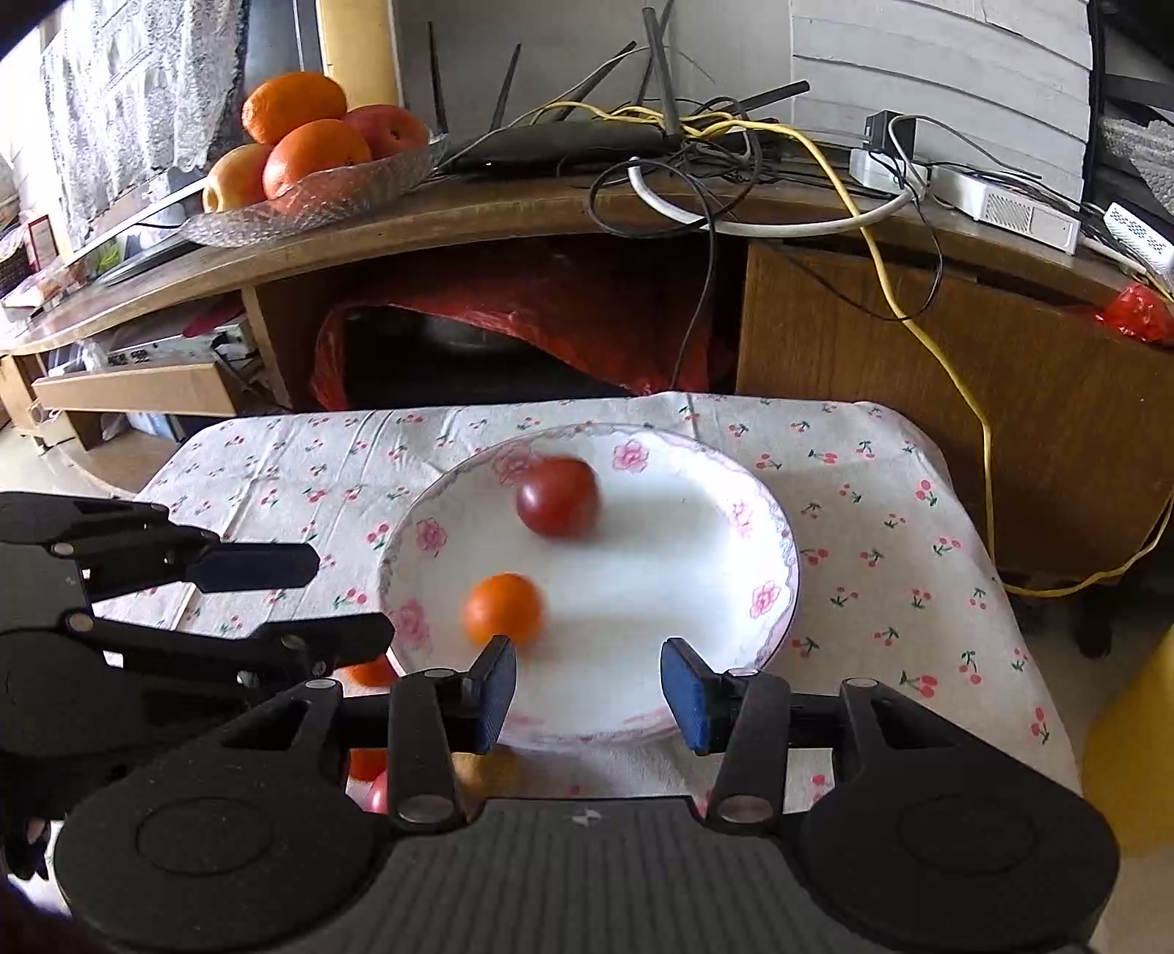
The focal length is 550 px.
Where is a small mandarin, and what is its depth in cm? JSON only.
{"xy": [503, 607], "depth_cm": 21.4}
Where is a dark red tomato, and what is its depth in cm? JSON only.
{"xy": [558, 497], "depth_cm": 25.0}
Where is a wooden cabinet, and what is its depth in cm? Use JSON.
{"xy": [881, 346], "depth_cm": 30.1}
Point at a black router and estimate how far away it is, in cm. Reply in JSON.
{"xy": [558, 144], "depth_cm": 36.2}
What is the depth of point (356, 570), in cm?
26.6
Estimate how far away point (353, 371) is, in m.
0.45
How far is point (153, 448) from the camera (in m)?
0.64
